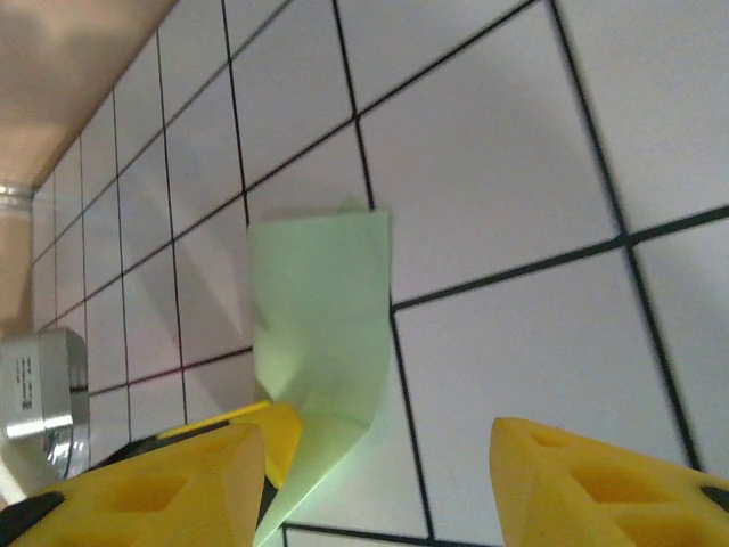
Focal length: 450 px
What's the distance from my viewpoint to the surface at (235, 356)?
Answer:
Maybe 28.8cm.
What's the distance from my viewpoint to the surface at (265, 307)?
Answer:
Maybe 27.0cm.
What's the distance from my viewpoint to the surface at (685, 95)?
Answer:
Maybe 13.8cm.
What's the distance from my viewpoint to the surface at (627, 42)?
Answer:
Maybe 14.9cm.
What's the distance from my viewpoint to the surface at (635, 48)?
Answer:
Maybe 14.7cm.
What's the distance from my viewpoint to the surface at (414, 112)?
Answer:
Maybe 20.5cm.
